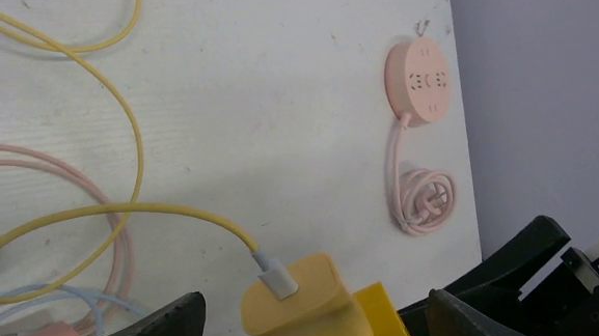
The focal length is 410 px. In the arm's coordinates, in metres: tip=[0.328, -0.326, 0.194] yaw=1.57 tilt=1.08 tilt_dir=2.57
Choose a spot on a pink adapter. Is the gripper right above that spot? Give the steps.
Pink adapter: at (416, 65)
Going straight down, the gripper lands at: (315, 295)
Error right in the picture ≈ 0.296 m
Error up in the picture ≈ 0.212 m
Picture right, in the arm's axes = (cos(yaw), sin(yaw)) = (cos(1.57), sin(1.57)) = (0.001, 1.000)
Picture up, in the arm's axes = (-sin(yaw), cos(yaw)) = (-1.000, 0.001)
Move = error right × picture right + error up × picture up = 0.296 × (0.001, 1.000) + 0.212 × (-1.000, 0.001) = (-0.212, 0.296) m
Target = tip + move = (0.328, -0.326) + (-0.212, 0.296) = (0.116, -0.030) m
Distance to move = √((-0.212)² + 0.296²) = 0.364 m
Lined up (within 0.02 m)? 0.364 ≥ 0.02, so no
